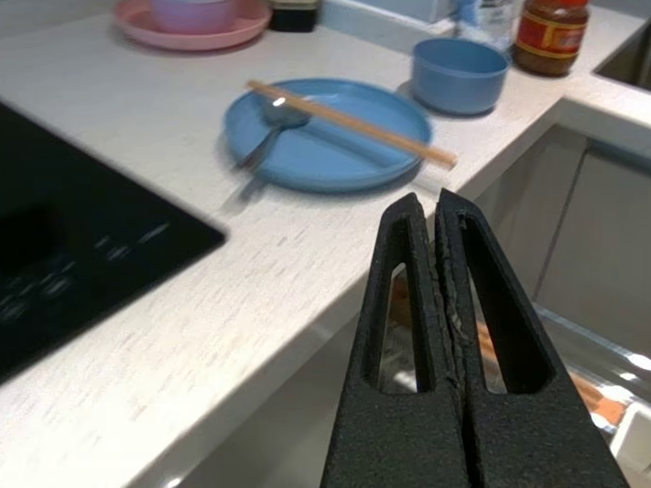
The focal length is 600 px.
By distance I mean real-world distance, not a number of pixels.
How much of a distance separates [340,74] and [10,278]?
454 millimetres

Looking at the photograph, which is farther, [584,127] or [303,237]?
[584,127]

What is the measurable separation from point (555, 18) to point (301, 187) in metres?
0.43

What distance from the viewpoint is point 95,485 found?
0.32 meters

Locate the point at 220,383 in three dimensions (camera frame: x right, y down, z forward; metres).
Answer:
(-0.063, 0.085, 0.371)

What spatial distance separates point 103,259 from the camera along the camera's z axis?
17.39 inches

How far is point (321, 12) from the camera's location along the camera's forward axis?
859 millimetres

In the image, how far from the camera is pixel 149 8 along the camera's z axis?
2.676 ft

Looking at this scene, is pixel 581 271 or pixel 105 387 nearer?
pixel 105 387

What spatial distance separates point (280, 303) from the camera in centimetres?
42.4

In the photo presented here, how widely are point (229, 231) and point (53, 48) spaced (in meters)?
0.43

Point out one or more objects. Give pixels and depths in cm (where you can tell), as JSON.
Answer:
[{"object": "light blue plate", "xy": [338, 157], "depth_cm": 57.3}, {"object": "chopsticks", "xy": [352, 124], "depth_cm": 56.7}, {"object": "spoon", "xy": [278, 123], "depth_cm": 60.5}, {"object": "blue-grey bowl", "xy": [458, 75], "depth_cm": 62.4}, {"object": "pull-out dish rack", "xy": [623, 391]}]

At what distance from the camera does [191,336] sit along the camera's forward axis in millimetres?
397

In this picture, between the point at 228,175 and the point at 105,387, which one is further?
the point at 228,175

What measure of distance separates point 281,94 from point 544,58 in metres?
0.37

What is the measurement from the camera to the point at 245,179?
1.772 feet

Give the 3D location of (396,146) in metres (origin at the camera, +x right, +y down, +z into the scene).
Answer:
(0.067, -0.091, 0.547)

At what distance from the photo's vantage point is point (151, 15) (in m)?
0.80
